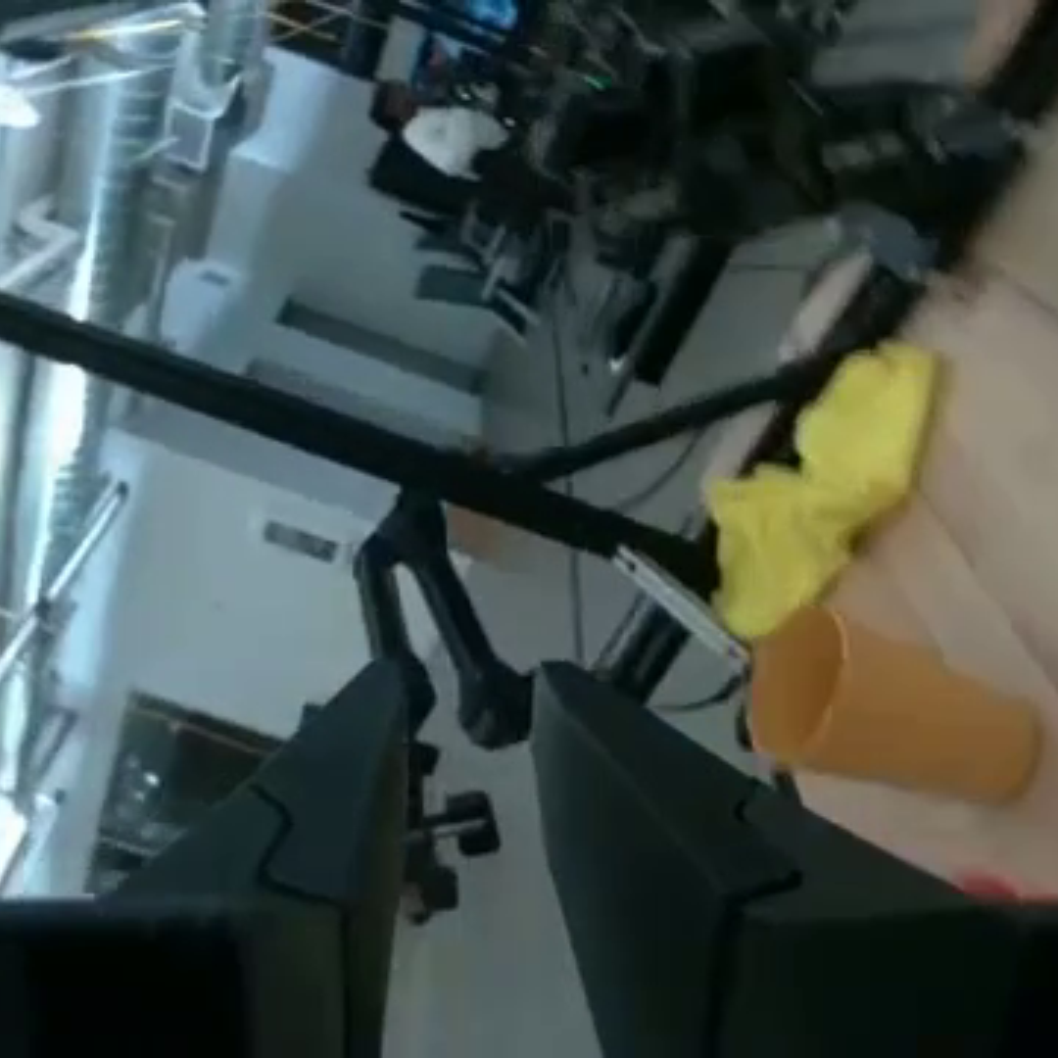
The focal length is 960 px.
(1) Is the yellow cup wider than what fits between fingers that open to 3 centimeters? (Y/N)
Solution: Y.
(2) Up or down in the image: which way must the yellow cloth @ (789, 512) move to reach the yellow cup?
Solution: Down.
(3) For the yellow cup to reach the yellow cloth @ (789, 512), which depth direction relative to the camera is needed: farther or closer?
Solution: Farther.
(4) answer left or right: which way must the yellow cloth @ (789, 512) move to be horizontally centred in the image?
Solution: Left.
